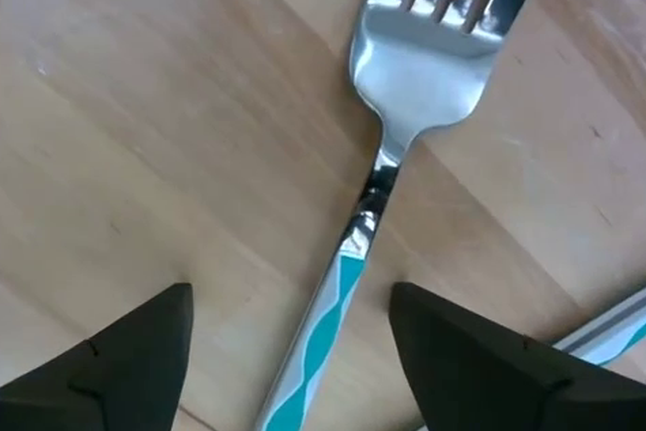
(1) Tell me the horizontal and vertical moves to align the end effector with the fork at pixel column 373, row 204. [centimeters]
Solution: right by 1.4 cm and up by 2.8 cm
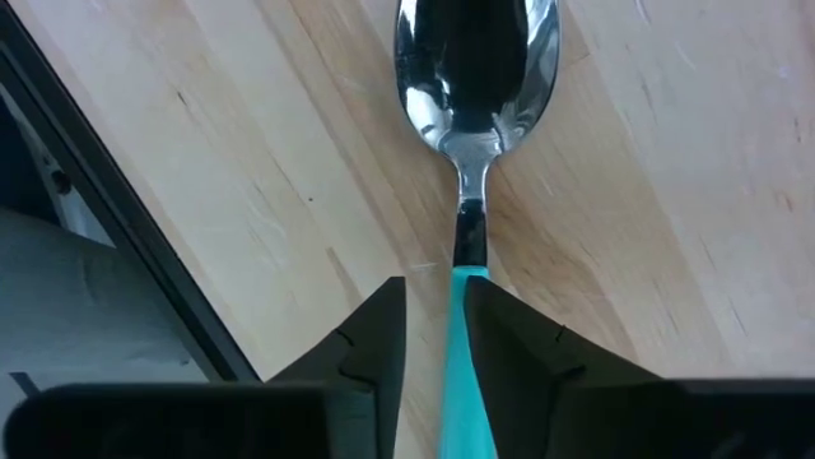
(2) Tell me the horizontal and vertical moves to align the end effector with the spoon at pixel column 474, row 77. [centimeters]
Solution: right by 0.6 cm and up by 5.5 cm
